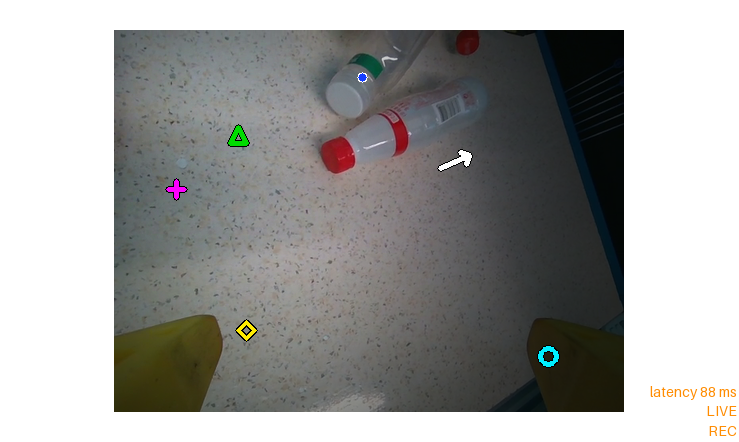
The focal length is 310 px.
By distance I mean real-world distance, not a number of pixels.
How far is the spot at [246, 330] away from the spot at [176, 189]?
0.113 m
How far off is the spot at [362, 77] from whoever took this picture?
0.276 m
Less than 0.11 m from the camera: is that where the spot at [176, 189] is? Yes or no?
no
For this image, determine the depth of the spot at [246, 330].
0.223 m
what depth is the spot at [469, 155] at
0.411 m
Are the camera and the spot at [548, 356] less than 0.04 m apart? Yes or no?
no
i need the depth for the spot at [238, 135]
0.253 m
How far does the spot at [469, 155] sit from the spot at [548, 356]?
0.361 m
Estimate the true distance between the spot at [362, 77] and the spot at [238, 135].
0.118 m
